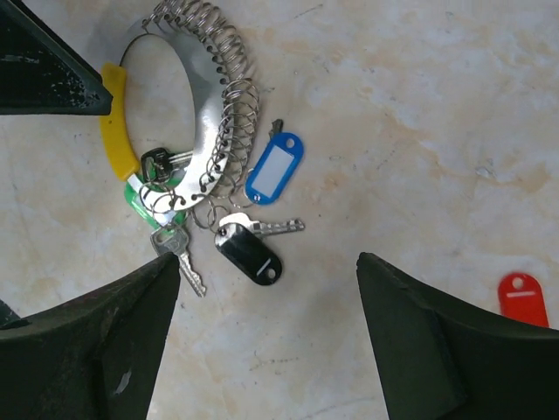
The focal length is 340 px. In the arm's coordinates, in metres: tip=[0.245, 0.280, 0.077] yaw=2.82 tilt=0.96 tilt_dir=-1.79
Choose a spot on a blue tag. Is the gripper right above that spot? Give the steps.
Blue tag: at (280, 159)
Going straight down, the gripper lands at: (287, 253)
Offset right in the picture ~ -0.003 m
Offset up in the picture ~ 0.058 m
Picture right, in the arm's axes = (cos(yaw), sin(yaw)) = (cos(2.82), sin(2.82)) = (-0.949, 0.316)
Picture up, in the arm's axes = (-sin(yaw), cos(yaw)) = (-0.316, -0.949)
Move = offset right * picture right + offset up * picture up = -0.003 * (-0.949, 0.316) + 0.058 * (-0.316, -0.949) = (-0.015, -0.056) m
Target = tip + move = (0.245, 0.280) + (-0.015, -0.056) = (0.230, 0.224) m
Distance to move = sqrt((-0.015)**2 + (-0.056)**2) = 0.058 m
Lined up (within 0.02 m)? 0.058 >= 0.02, so no
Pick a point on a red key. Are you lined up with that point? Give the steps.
Red key: at (521, 297)
Going straight down, the gripper lands at: (287, 253)
Offset right in the picture ~ 0.132 m
Offset up in the picture ~ -0.023 m
Picture right, in the arm's axes = (cos(yaw), sin(yaw)) = (cos(2.82), sin(2.82)) = (-0.949, 0.316)
Picture up, in the arm's axes = (-sin(yaw), cos(yaw)) = (-0.316, -0.949)
Move = offset right * picture right + offset up * picture up = 0.132 * (-0.949, 0.316) + (-0.023) * (-0.316, -0.949) = (-0.118, 0.064) m
Target = tip + move = (0.245, 0.280) + (-0.118, 0.064) = (0.127, 0.344) m
Distance to move = sqrt((-0.118)**2 + 0.064**2) = 0.134 m
Lined up (within 0.02 m)? 0.134 >= 0.02, so no
